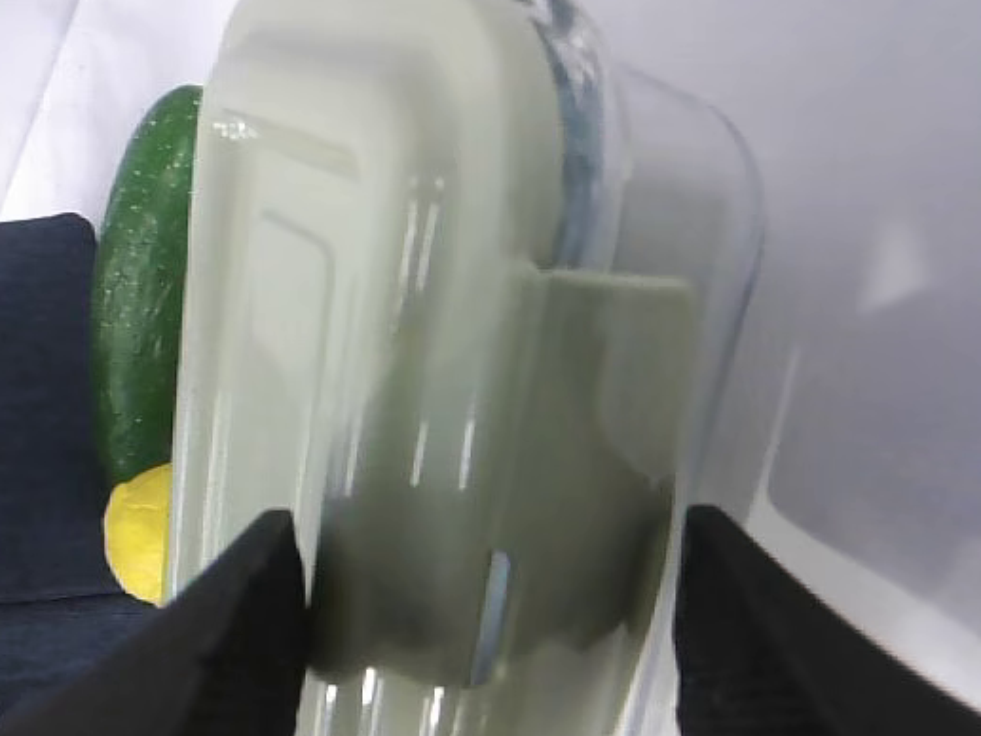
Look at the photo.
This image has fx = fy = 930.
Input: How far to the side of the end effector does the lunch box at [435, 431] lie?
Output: left 0.005 m
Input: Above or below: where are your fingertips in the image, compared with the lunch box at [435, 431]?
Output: below
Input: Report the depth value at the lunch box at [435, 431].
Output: 0.095 m
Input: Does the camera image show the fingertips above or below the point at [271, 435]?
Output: below
